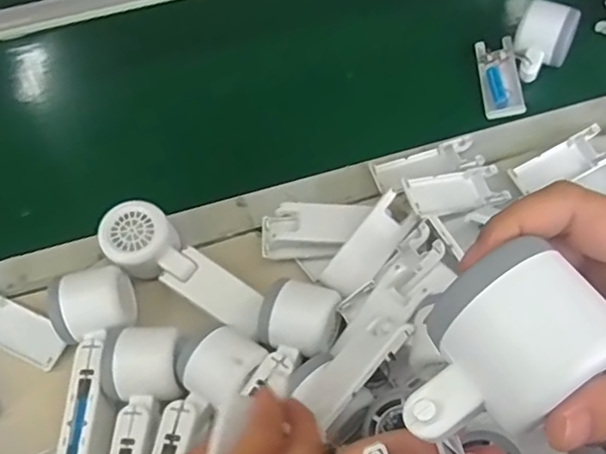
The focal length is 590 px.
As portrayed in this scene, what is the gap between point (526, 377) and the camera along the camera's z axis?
19.1 cm

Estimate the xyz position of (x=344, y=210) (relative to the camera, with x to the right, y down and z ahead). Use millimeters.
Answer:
(39, -13, 523)

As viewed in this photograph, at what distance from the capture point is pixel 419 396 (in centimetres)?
20.1

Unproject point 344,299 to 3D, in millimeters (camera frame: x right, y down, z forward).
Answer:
(35, 61, 476)

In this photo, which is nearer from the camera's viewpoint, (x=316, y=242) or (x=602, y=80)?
(x=316, y=242)

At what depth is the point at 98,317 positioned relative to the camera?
1.609 ft

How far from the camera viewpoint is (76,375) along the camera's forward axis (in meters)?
0.471

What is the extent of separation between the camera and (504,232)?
20.7 centimetres

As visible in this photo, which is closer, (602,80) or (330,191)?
(330,191)

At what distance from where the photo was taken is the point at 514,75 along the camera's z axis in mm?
615

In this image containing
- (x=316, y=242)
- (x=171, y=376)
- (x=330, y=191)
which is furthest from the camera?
(x=330, y=191)

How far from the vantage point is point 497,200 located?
1.720ft

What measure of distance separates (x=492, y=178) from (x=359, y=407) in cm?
25.8

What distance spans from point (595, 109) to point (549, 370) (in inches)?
19.18

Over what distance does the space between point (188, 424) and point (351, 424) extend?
12.1 centimetres

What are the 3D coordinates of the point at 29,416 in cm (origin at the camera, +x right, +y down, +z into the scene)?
(-22.1, 15.8, 50.2)

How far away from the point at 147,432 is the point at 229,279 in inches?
5.41

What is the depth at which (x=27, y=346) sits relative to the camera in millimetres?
527

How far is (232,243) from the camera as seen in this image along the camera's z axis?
0.554m

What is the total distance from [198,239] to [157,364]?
14.3 cm

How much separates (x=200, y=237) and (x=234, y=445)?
0.288m

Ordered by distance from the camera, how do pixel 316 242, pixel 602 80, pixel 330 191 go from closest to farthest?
pixel 316 242 < pixel 330 191 < pixel 602 80
